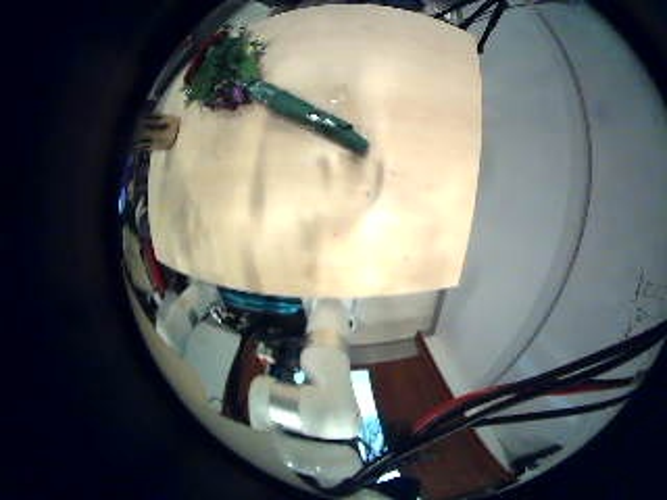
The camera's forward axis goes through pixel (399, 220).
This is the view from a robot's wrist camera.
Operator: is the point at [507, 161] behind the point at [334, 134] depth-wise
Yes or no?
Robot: Yes
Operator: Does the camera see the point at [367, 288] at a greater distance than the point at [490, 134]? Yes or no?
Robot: No
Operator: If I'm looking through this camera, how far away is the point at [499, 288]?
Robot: 80.2 cm
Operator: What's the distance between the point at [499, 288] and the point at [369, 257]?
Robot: 88.0 cm
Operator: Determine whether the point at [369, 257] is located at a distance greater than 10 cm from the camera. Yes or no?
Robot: Yes
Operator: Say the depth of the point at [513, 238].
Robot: 73.4 cm
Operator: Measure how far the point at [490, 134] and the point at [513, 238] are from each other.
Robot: 66.6 cm
